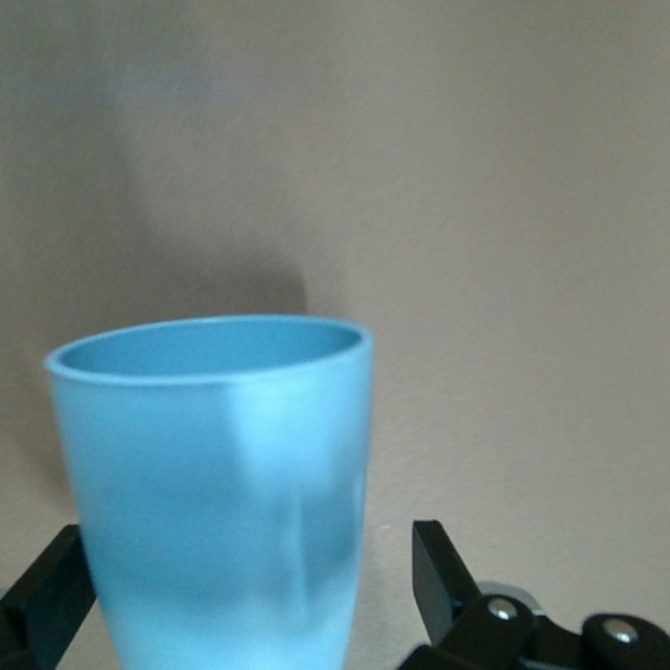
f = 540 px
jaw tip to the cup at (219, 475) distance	6.4 centimetres
